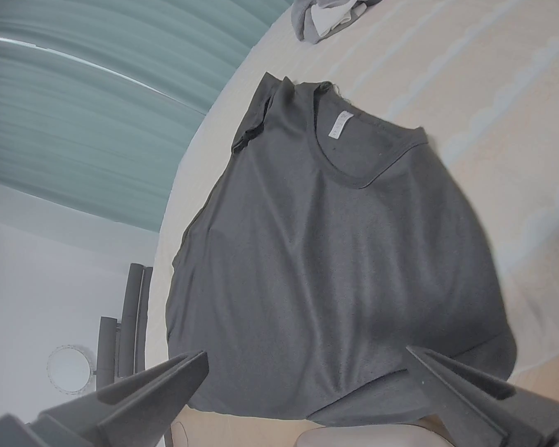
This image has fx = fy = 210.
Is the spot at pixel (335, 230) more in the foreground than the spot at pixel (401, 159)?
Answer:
nope
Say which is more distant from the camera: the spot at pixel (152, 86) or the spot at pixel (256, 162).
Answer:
the spot at pixel (152, 86)
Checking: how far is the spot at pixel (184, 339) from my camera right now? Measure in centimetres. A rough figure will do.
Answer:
about 39 centimetres
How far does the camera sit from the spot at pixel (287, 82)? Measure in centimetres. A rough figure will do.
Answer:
about 33 centimetres
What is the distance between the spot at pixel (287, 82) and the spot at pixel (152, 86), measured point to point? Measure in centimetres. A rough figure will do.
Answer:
about 160 centimetres
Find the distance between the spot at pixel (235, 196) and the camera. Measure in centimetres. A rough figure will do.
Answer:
about 37 centimetres
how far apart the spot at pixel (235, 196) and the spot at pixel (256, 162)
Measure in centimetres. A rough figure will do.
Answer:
about 7 centimetres
